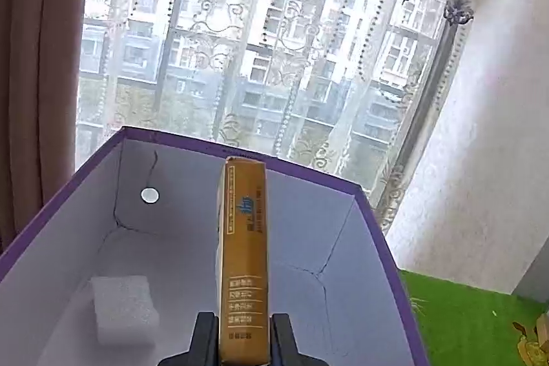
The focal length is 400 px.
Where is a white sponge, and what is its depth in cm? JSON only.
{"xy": [125, 310], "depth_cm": 28.4}
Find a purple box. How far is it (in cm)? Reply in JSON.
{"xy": [402, 293], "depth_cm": 24.5}
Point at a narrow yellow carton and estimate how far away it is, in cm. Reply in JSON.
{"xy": [245, 267], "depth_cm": 11.0}
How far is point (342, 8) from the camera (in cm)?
62.8
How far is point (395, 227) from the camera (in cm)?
99.5
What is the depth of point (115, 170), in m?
0.371
